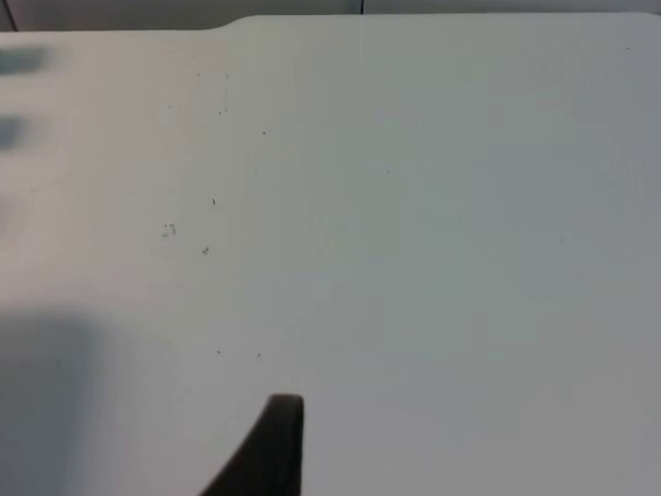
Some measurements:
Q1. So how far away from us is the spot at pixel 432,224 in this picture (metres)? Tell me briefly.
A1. It's roughly 0.535 m from the lens.

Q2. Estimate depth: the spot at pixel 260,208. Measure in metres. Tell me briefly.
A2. Approximately 0.546 m.

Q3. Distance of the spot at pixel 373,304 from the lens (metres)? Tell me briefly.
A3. Roughly 0.479 m from the viewpoint.

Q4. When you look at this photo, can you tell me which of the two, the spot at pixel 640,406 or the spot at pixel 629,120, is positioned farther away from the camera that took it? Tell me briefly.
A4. That's the spot at pixel 629,120.

